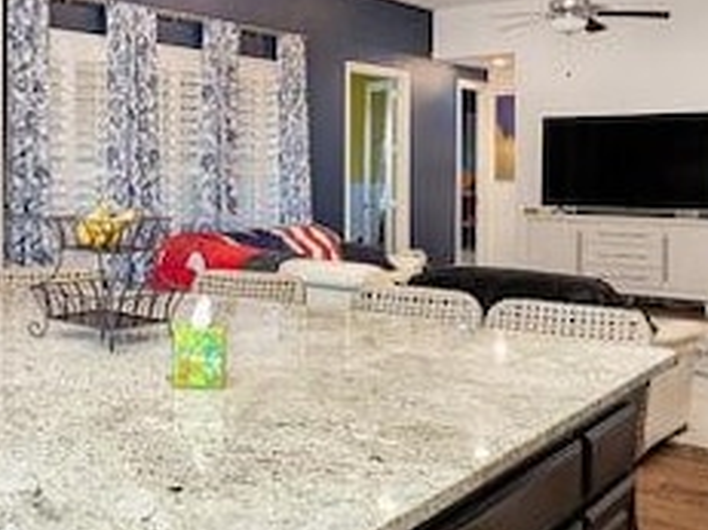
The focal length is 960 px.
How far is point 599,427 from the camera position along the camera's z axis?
2229 millimetres

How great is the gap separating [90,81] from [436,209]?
16.6 feet

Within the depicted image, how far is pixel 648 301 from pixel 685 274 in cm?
47

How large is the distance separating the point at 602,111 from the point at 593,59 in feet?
1.72

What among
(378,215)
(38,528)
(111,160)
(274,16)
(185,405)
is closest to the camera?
(38,528)

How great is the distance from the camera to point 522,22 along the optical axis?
10106 millimetres

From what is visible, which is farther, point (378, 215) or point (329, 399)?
point (378, 215)

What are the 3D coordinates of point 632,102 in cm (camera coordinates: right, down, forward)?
(257, -160, 993)

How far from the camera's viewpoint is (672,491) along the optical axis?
4499 millimetres

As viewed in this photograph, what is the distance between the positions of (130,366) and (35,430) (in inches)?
20.9

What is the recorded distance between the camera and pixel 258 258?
6252 millimetres

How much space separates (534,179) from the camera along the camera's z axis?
10.5 meters

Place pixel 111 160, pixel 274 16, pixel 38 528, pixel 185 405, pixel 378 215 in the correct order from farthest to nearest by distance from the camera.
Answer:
pixel 378 215 → pixel 274 16 → pixel 111 160 → pixel 185 405 → pixel 38 528

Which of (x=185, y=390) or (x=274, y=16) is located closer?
(x=185, y=390)

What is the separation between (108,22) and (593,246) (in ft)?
17.8

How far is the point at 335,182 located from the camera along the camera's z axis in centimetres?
891

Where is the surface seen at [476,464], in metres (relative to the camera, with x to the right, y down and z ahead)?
(0.18, 0.31, 1.62)

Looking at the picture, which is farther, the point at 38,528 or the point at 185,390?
the point at 185,390

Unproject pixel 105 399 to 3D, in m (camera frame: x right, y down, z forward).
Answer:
(-0.49, 0.27, 1.85)

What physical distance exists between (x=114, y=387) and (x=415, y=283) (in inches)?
137

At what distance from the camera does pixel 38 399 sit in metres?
1.82

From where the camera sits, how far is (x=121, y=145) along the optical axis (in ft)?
21.5

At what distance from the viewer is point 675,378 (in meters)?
5.00
